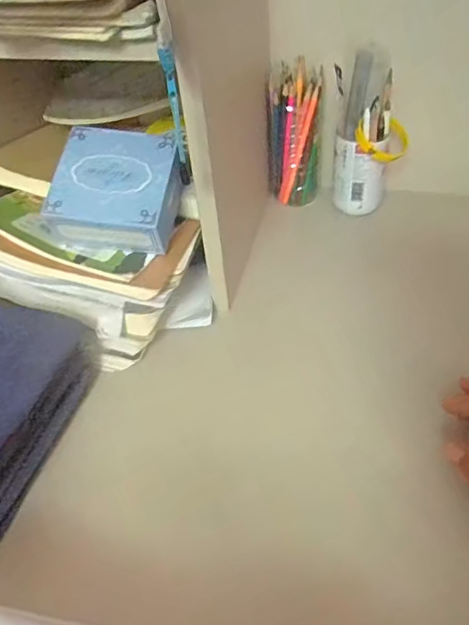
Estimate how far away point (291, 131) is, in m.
0.62
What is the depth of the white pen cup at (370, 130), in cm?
60.7
